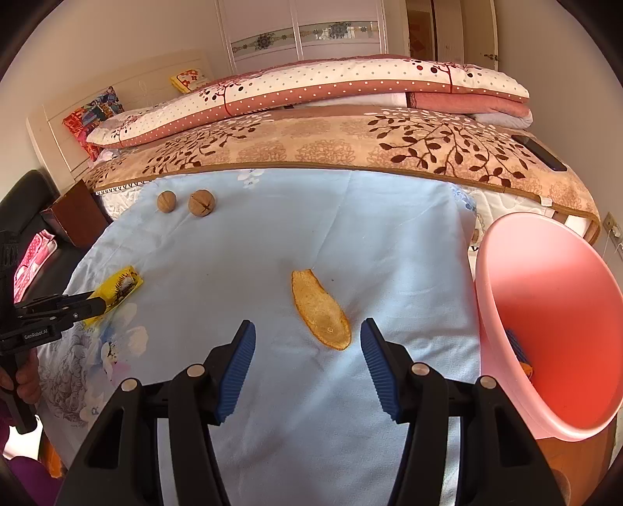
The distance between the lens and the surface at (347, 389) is 0.134 m.
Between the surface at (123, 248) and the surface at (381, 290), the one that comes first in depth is the surface at (381, 290).
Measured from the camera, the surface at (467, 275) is 0.162 m away.
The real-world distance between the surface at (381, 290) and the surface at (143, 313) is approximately 0.224 m.
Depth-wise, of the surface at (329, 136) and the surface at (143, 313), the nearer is the surface at (143, 313).
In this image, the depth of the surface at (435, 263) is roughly 0.184 m.
